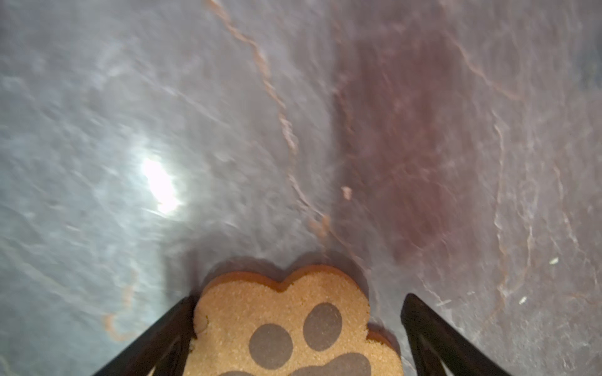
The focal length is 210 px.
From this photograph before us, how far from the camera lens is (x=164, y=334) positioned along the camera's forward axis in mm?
74

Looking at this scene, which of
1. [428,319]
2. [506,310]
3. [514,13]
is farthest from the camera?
[506,310]

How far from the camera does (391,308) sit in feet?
0.383

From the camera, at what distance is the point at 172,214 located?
0.291ft

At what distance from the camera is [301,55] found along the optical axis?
0.086m

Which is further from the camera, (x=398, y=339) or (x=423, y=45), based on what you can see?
(x=398, y=339)

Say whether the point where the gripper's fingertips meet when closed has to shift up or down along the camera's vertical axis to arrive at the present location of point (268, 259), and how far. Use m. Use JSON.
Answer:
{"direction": "up", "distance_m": 0.019}

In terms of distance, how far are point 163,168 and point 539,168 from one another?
0.188 metres

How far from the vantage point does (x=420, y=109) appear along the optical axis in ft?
0.323

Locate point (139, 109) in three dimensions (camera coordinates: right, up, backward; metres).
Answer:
(-0.060, 0.027, -0.080)

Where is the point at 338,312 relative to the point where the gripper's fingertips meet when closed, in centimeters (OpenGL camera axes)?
(2.0, -0.6, -0.9)

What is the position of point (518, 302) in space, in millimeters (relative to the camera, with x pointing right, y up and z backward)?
(137, -68, -132)

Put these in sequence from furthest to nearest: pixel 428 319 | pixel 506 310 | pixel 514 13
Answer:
pixel 506 310, pixel 514 13, pixel 428 319

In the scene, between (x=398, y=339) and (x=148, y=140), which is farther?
(x=398, y=339)

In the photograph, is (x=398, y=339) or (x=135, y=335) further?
(x=398, y=339)

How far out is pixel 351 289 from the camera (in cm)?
10.2

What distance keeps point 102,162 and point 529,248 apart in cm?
22.0

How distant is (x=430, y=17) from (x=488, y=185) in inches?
3.29

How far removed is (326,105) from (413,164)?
0.051 m

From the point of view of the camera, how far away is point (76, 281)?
87 millimetres

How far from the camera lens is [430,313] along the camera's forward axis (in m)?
0.079

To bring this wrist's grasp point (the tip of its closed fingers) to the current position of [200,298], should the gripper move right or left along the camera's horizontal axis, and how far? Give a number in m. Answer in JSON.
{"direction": "left", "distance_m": 0.042}

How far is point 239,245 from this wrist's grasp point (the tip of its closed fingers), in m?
0.037

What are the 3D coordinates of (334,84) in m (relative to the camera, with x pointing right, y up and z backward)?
(0.015, 0.041, -0.090)

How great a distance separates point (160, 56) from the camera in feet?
0.257

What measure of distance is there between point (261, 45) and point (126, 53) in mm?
48

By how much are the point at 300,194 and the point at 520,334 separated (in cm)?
17.3
